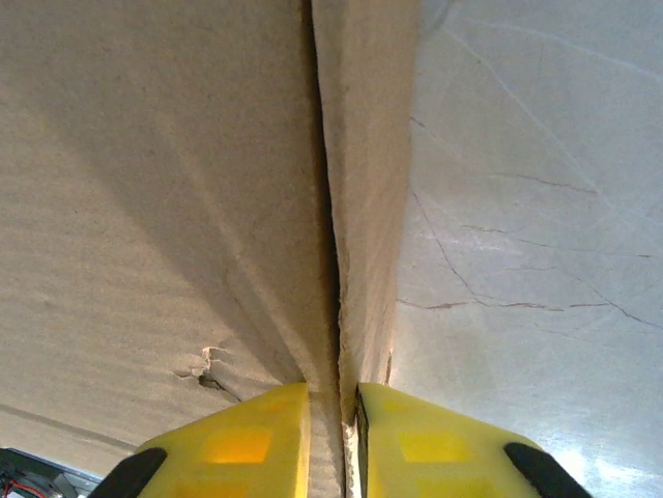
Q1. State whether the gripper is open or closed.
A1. nearly closed

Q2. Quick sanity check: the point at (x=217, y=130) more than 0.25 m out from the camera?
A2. No

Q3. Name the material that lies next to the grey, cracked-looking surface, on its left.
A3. brown cardboard

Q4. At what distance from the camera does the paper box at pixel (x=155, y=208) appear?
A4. 0.131 m

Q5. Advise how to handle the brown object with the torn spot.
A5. grip gently to avoid tearing or crushing it

